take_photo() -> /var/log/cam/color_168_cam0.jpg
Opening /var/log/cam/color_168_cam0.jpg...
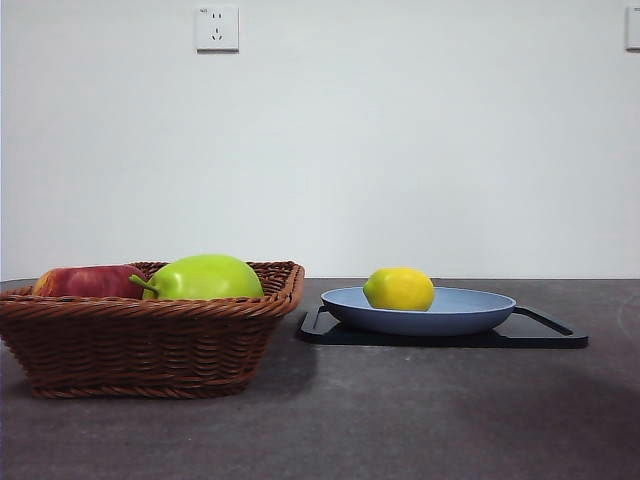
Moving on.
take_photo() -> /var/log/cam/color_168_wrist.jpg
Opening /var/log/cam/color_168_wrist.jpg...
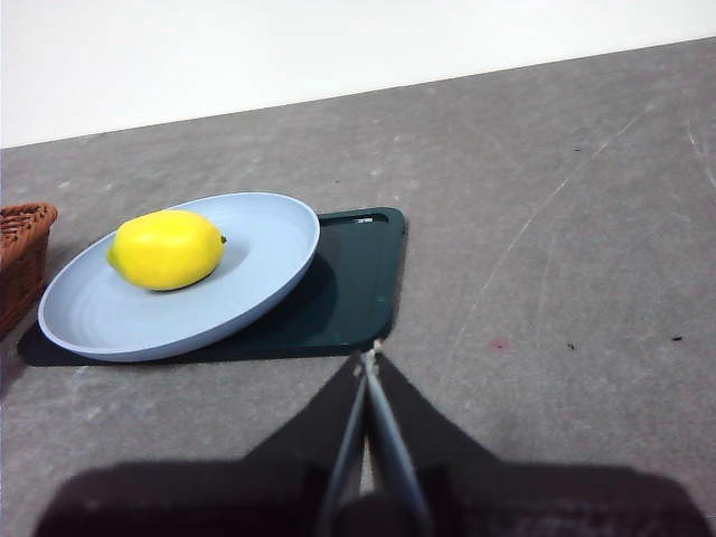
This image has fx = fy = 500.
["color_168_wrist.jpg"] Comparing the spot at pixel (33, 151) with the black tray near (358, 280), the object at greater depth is the spot at pixel (33, 151).
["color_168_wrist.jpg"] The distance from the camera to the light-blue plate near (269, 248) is 15.5 inches.
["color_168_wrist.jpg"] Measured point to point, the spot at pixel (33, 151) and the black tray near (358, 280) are 28.2 inches apart.
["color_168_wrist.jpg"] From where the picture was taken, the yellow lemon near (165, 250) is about 13.6 inches away.
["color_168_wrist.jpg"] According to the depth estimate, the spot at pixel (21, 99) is 31.3 inches from the camera.
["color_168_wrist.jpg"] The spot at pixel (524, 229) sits 14.8 inches from the camera.
